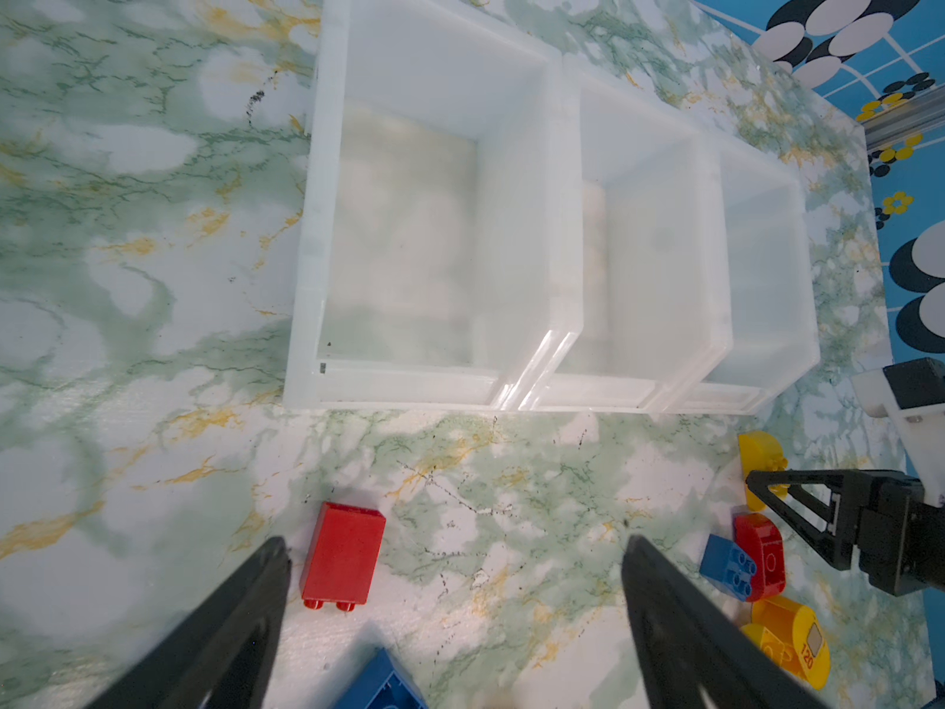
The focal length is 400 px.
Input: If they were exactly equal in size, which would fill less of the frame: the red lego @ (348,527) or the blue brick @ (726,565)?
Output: The blue brick
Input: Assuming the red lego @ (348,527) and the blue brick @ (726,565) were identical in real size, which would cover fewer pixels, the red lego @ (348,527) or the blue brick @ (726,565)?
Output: The blue brick
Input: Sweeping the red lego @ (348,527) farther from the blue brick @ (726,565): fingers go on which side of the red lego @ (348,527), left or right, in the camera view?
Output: Right
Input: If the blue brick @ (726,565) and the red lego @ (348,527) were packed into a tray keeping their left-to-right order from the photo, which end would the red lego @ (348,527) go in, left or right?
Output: Left
